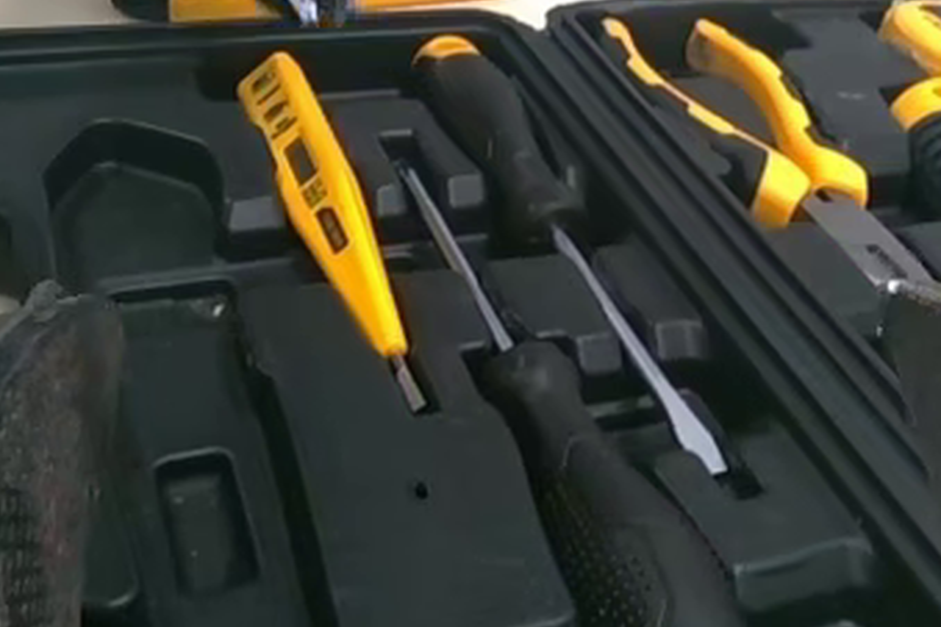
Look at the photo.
The camera is separated from the yellow screwdriver at (317, 184) by 0.255 metres.
The width of the yellow screwdriver at (317, 184) is 0.015 metres.
